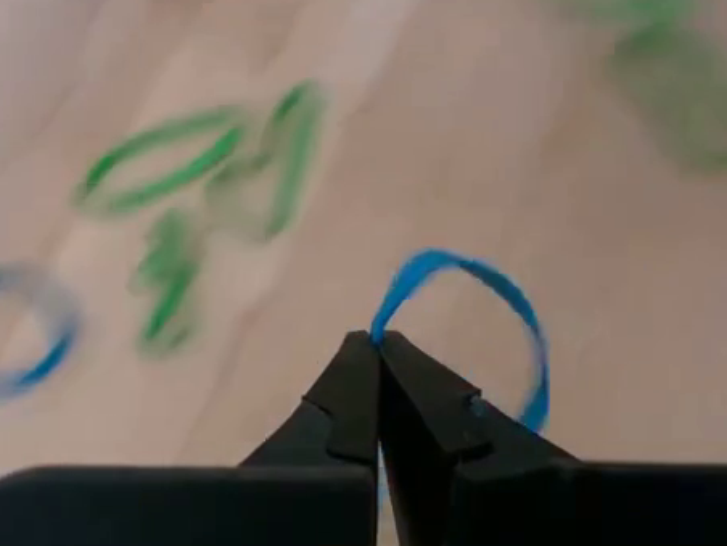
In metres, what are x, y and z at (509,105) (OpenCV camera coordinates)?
(0.063, -0.073, 0.233)

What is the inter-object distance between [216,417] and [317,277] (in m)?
0.07

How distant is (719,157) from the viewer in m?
0.23

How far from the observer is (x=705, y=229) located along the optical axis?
8.71 inches

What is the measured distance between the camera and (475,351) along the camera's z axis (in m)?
0.21

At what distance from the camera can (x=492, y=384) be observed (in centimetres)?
20.9

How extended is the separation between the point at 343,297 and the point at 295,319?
0.02 meters

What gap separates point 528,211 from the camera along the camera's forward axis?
223 mm

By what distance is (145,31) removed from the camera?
24.3cm

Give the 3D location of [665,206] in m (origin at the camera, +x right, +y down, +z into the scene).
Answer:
(0.123, -0.027, 0.223)

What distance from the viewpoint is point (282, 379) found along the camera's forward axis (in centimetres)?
20.9

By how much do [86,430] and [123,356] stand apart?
33 millimetres

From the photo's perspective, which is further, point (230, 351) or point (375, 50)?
point (375, 50)

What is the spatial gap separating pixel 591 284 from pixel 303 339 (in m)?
0.12

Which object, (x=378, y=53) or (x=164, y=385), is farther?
(x=378, y=53)

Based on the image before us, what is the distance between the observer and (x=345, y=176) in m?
0.23

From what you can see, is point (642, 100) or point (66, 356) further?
point (642, 100)
